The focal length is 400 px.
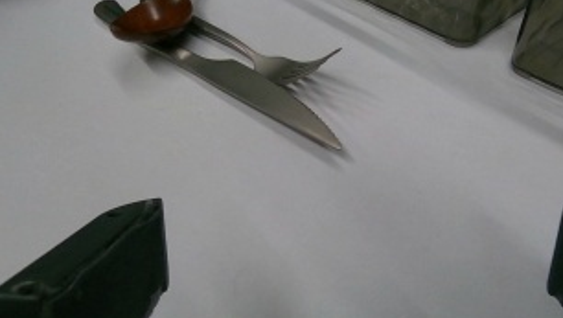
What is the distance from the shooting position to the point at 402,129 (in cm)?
17.9

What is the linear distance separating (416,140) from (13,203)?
185 mm

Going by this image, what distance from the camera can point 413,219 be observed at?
0.147 m

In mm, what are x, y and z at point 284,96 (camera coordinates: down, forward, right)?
(-30, 199, 2)

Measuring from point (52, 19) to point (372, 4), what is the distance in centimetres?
23.0

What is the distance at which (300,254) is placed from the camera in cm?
14.7

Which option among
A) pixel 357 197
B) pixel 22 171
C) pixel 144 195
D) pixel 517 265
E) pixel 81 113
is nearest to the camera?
pixel 517 265

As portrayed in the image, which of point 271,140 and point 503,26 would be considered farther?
point 503,26

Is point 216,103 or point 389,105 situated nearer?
point 389,105

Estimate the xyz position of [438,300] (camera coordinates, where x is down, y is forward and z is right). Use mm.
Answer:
(47, 125, 52)

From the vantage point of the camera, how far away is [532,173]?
150mm

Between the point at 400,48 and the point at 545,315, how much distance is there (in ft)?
0.493

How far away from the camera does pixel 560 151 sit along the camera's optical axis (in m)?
0.154

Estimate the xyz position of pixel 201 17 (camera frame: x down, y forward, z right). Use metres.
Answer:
(-0.094, 0.276, -0.052)

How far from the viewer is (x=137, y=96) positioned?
0.230 meters

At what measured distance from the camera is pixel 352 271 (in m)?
0.139

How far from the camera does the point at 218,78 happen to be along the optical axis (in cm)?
22.2

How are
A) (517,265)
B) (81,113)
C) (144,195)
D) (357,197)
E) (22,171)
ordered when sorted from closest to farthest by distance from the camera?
(517,265) < (357,197) < (144,195) < (22,171) < (81,113)

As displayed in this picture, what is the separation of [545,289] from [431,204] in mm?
47

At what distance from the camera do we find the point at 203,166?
18.6cm

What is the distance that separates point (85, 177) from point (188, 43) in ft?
0.353

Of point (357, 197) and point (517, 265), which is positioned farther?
point (357, 197)

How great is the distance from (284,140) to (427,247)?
0.081 meters
